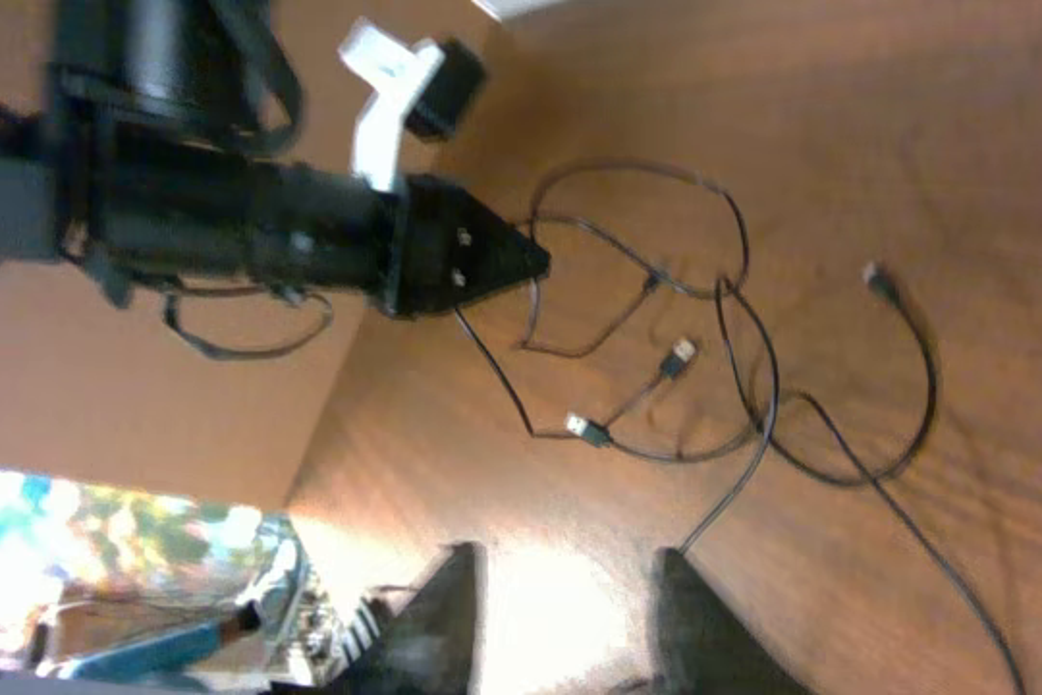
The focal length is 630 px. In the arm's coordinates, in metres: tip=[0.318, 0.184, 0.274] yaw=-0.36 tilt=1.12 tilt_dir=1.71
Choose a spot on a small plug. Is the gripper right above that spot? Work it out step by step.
Small plug: pixel (581, 425)
Going straight down, the gripper lands at: (1027, 641)
Gap right in the image ≈ -0.269 m
Gap up in the image ≈ 0.167 m
Image right, in the arm's axes = (cos(yaw), sin(yaw)) = (cos(-0.36), sin(-0.36)) = (0.936, -0.352)
Image up, in the arm's axes = (-sin(yaw), cos(yaw)) = (0.352, 0.936)
Move = gap right * image right + gap up * image up = -0.269 * (0.936, -0.352) + 0.167 * (0.352, 0.936) = (-0.193, 0.251) m
Target = tip + move = (0.318, 0.184) + (-0.193, 0.251) = (0.125, 0.435) m
Length of the move = sqrt((-0.193)^2 + 0.251^2) = 0.317 m
Lined up (within 0.02 m)? 0.317 >= 0.02, so no
